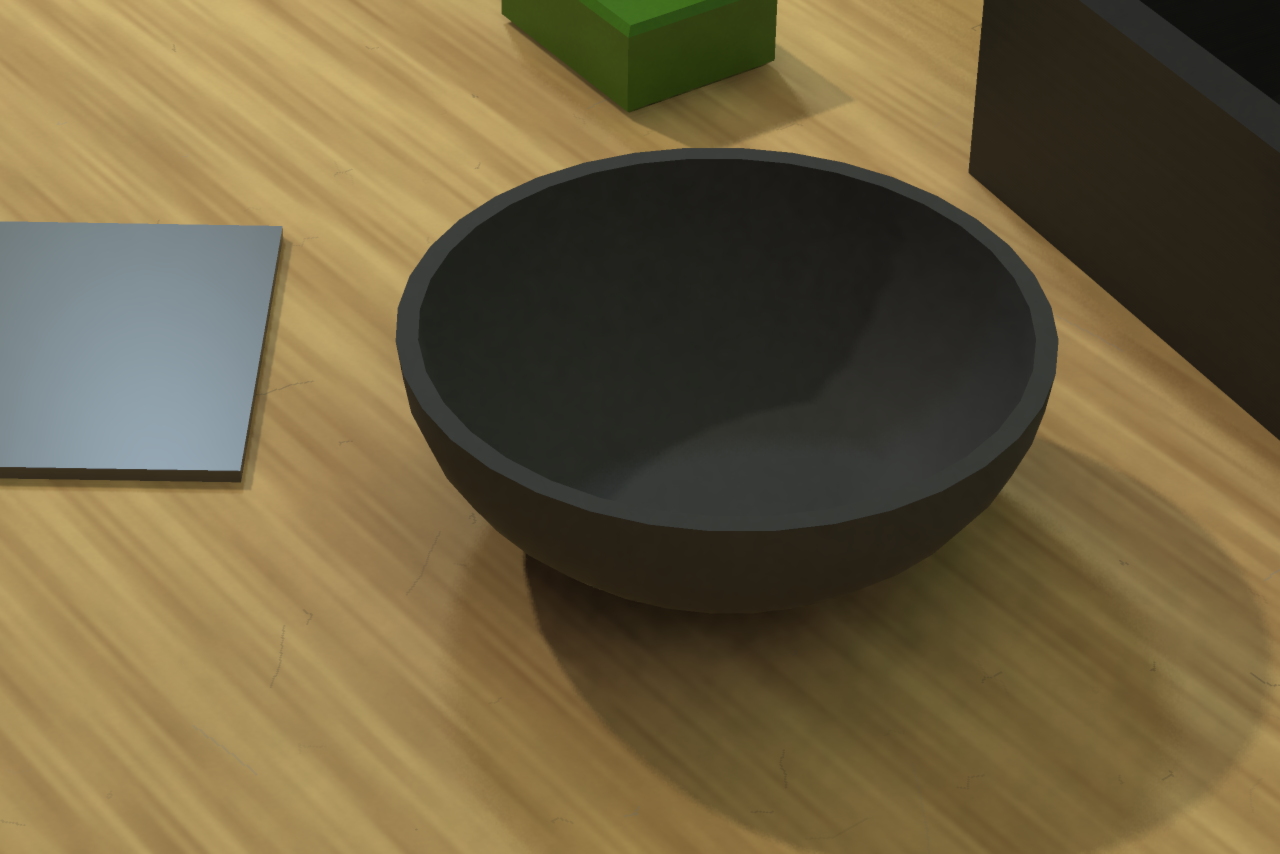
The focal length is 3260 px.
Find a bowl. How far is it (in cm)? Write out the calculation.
Pixel: (725, 373)
Endpoints: (403, 380), (1053, 380)
Size in the image = 1053 - 403 = 650 px
True size ≈ 8.5 cm
Depth = focal length × true size / size in the image = 3260 × 8.5 / 650 = 42.6 cm
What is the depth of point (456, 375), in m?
0.449
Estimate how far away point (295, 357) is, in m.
0.482
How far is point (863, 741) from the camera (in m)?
0.417
